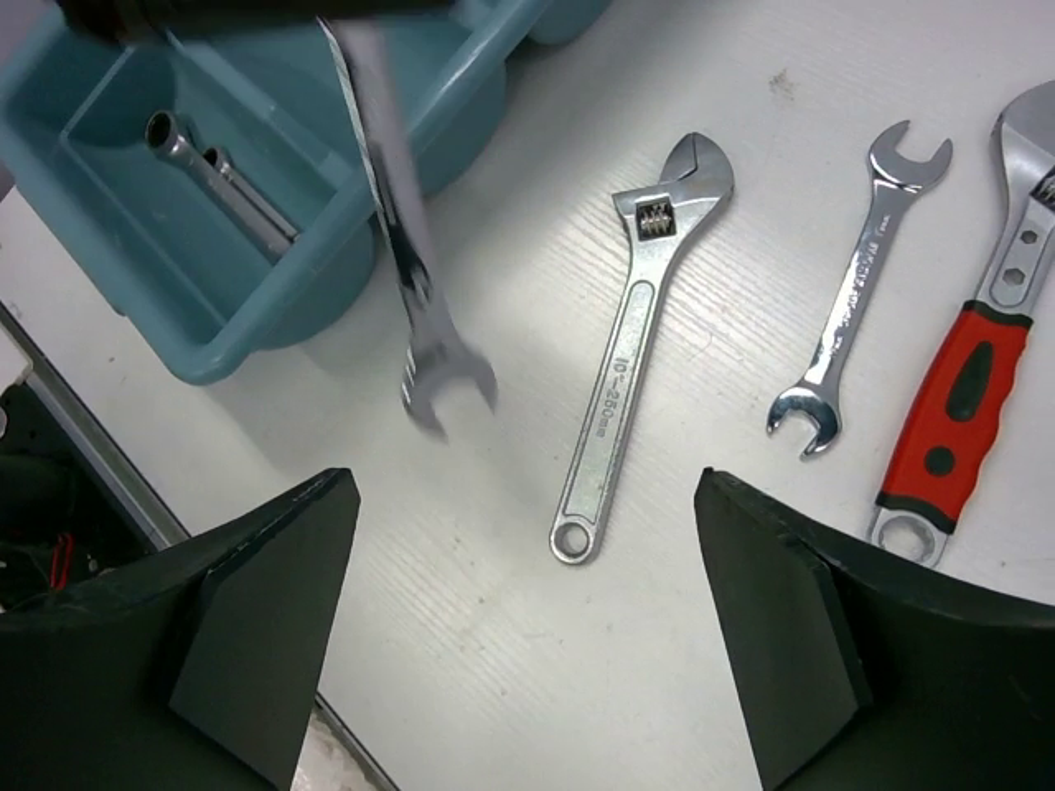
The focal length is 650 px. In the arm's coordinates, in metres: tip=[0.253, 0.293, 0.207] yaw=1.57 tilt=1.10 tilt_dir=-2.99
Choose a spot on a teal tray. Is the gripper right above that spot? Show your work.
Teal tray: at (248, 313)
Going straight down, the gripper lands at: (636, 516)
Gap right in the picture ≈ -0.177 m
Gap up in the picture ≈ 0.097 m
Picture right, in the arm's axes = (cos(yaw), sin(yaw)) = (cos(1.57), sin(1.57)) = (0.001, 1.000)
Picture up, in the arm's axes = (-sin(yaw), cos(yaw)) = (-1.000, 0.001)
Move = gap right × picture right + gap up × picture up = -0.177 × (0.001, 1.000) + 0.097 × (-1.000, 0.001) = (-0.097, -0.177) m
Goal = tip + move = (0.253, 0.293) + (-0.097, -0.177) = (0.156, 0.116) m
Length of the move = √((-0.097)² + (-0.177)²) = 0.202 m
Lined up (within 0.02 m)? 0.202 ≥ 0.02, so no
